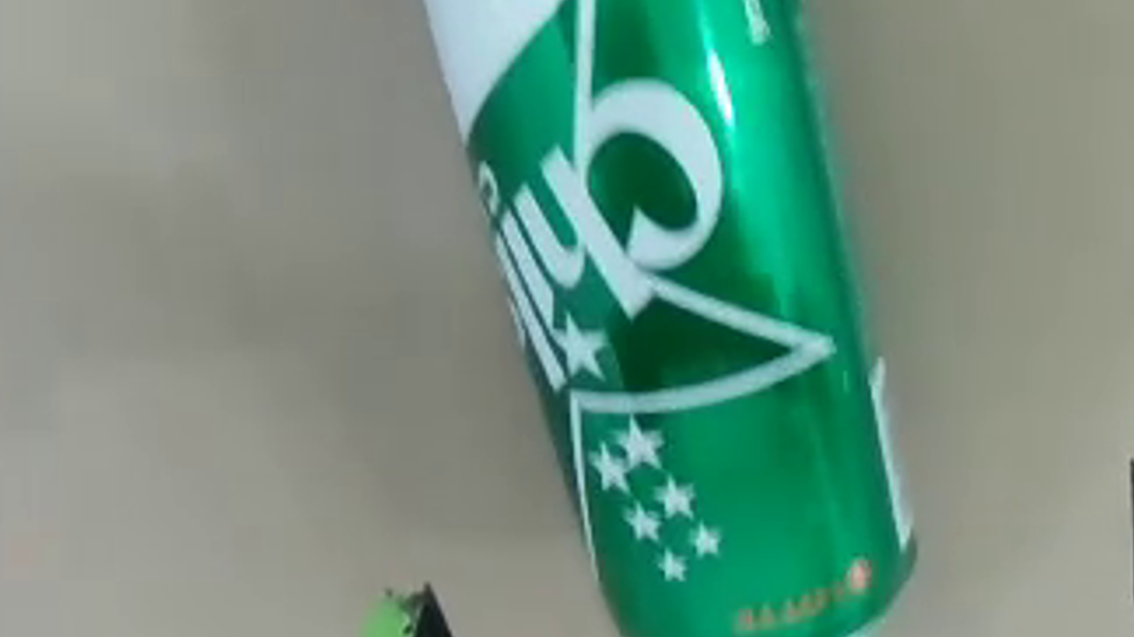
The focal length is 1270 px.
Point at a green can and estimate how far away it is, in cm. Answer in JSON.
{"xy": [656, 334], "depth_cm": 16.3}
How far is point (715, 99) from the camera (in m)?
0.155
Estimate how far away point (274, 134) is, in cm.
19.0
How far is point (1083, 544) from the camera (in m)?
0.236
